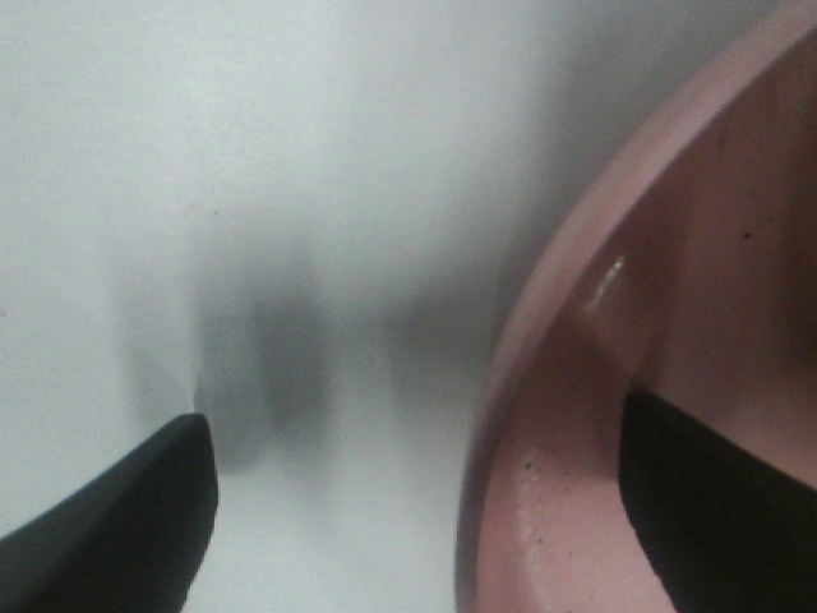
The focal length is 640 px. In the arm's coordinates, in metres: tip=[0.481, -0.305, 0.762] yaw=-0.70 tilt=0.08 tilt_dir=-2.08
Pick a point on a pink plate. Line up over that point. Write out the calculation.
Pink plate: pixel (512, 359)
Spot straight below the gripper: (409, 429)
Error right in the image ≈ 0.018 m
Error up in the image ≈ 0.020 m
Image right, in the arm's axes = (cos(yaw), sin(yaw)) = (cos(-0.70), sin(-0.70)) = (0.765, -0.644)
Image up, in the arm's axes = (-sin(yaw), cos(yaw)) = (0.644, 0.765)
Move = error right × image right + error up × image up = 0.018 × (0.765, -0.644) + 0.020 × (0.644, 0.765) = (0.027, 0.004) m
New position = tip + move = (0.481, -0.305) + (0.027, 0.004) = (0.508, -0.301) m
Distance to move = √(0.027² + 0.004²) = 0.027 m
Lined up before the move (within 0.02 m)? 0.027 ≥ 0.02, so no
